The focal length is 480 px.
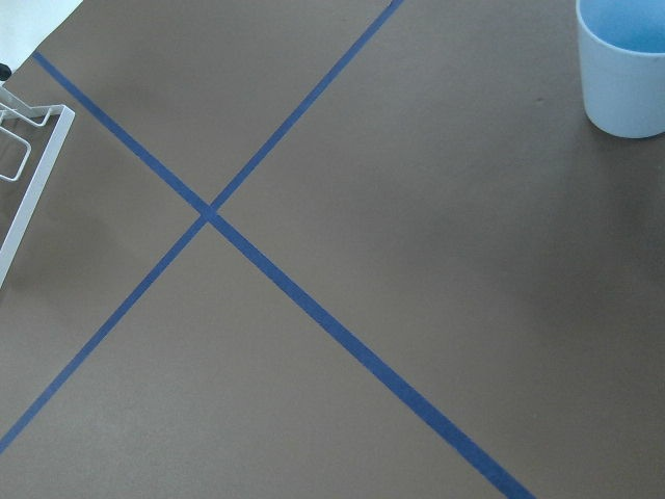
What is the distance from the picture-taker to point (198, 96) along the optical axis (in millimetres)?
452

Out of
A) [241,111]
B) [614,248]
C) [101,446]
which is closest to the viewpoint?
[614,248]

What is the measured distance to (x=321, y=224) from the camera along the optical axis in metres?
0.351

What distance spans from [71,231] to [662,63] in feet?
1.498

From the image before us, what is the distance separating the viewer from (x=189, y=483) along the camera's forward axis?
31.2 centimetres

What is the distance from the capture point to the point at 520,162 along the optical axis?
31.5cm

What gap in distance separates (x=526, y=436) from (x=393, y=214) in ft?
0.518

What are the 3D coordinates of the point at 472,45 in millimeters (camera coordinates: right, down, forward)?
(105, -156, 364)

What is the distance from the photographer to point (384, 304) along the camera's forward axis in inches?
12.24

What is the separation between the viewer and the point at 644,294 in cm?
26.0

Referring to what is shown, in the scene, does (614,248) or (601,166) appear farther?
(601,166)

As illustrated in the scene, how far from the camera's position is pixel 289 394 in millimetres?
310

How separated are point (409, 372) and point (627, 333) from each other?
0.119 m

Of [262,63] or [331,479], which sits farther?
[262,63]

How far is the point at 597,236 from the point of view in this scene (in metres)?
0.280

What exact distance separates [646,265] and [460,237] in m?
0.103

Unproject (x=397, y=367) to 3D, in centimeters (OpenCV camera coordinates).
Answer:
(3.9, 7.0, 29.3)

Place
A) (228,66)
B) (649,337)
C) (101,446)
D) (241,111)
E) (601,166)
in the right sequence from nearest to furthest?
(649,337), (601,166), (101,446), (241,111), (228,66)

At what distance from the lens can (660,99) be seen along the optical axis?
0.251 metres

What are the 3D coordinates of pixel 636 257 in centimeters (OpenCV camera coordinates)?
(16.9, 0.3, 26.9)

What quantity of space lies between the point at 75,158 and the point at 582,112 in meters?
0.452

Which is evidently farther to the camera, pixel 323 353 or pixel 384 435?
pixel 323 353

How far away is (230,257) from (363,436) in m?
0.165
